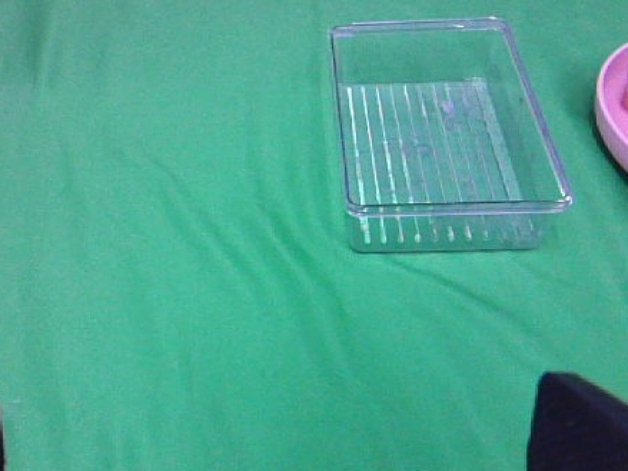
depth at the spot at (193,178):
504 mm
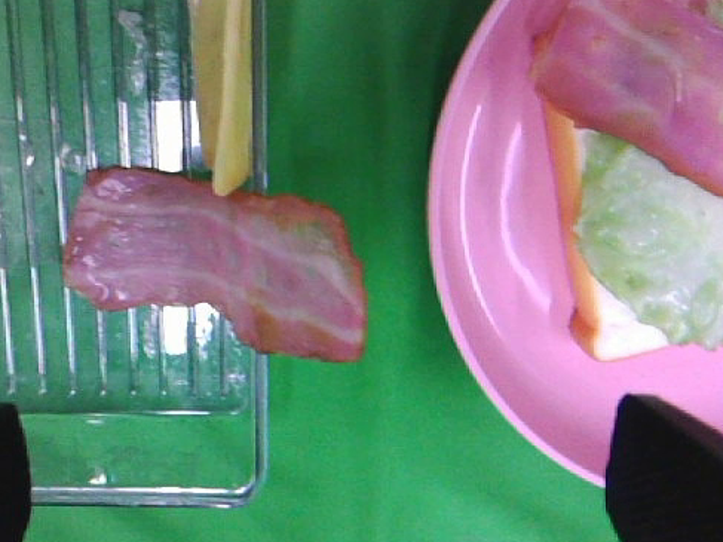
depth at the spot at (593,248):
242 mm
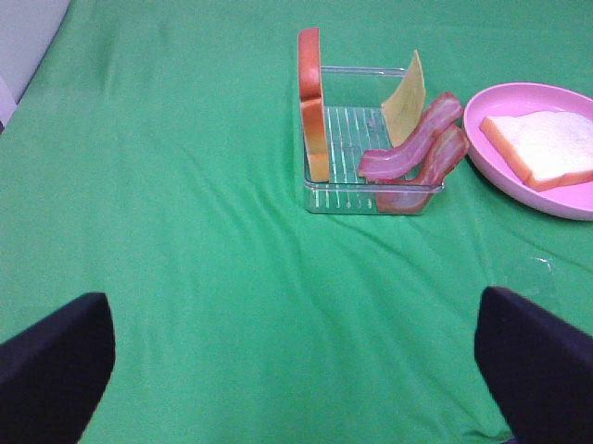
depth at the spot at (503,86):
571 mm
